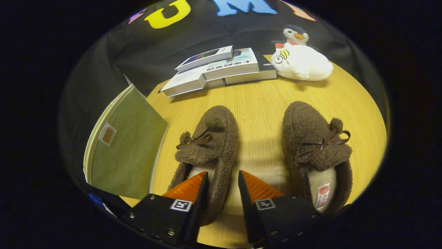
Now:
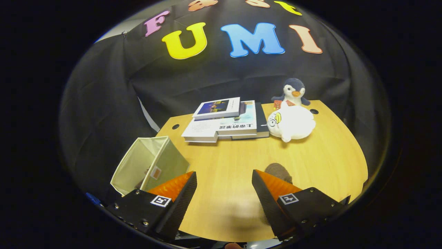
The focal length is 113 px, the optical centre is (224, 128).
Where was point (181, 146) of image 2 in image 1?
[161, 108]
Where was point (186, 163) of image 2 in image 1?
[165, 123]
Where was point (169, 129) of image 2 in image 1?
[154, 95]
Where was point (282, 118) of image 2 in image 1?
[290, 54]
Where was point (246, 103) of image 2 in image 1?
[241, 50]
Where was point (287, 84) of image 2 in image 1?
[287, 28]
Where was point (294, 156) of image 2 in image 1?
[318, 98]
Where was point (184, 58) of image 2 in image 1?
[167, 25]
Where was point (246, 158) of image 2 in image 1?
[249, 104]
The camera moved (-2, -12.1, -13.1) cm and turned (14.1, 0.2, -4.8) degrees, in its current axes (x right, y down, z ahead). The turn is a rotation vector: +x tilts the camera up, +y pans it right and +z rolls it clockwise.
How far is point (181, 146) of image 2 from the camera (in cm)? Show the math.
In image 1: (161, 108)
Lens distortion: too large to triangulate
Depth: about 53.5 cm
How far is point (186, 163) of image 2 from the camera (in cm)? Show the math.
In image 1: (165, 123)
Lens distortion: too large to triangulate
Depth: about 41.8 cm
